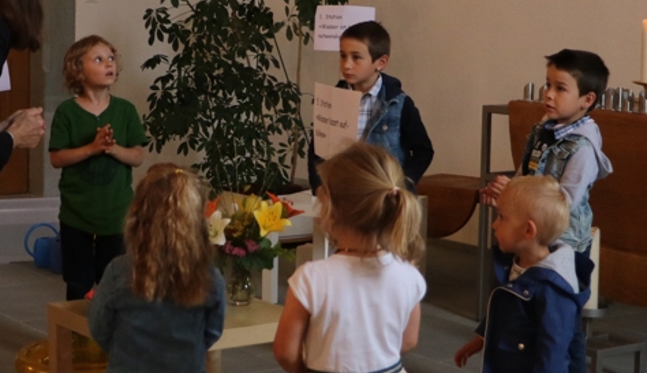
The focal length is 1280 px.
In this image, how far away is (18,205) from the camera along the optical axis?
707 centimetres

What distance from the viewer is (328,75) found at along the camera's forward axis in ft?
27.9

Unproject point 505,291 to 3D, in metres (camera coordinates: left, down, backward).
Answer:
(-0.44, 0.25, -3.04)

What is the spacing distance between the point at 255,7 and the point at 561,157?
4.23 metres

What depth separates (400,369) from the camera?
2610mm

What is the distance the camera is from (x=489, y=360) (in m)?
3.08

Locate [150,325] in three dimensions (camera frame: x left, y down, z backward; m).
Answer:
(0.38, 0.31, -2.83)

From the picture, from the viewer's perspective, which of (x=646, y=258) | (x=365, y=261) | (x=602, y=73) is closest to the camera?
(x=365, y=261)

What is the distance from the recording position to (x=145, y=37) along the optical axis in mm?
8665

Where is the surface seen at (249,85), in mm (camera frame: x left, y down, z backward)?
(447, -609, -7732)

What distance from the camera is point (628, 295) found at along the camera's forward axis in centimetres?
475

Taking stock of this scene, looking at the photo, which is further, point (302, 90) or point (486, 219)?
point (302, 90)

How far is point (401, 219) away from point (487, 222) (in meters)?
3.18

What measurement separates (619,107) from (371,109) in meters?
1.10

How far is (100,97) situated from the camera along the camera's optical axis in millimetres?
4598

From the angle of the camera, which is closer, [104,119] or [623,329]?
[104,119]

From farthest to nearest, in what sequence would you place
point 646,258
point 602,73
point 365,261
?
point 646,258
point 602,73
point 365,261

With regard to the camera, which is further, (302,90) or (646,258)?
(302,90)

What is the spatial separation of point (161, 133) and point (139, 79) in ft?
3.53

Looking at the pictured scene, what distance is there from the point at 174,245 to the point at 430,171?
5204 millimetres

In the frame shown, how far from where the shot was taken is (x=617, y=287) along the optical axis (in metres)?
4.78

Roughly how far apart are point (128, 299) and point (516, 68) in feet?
14.9

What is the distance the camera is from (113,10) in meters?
8.49
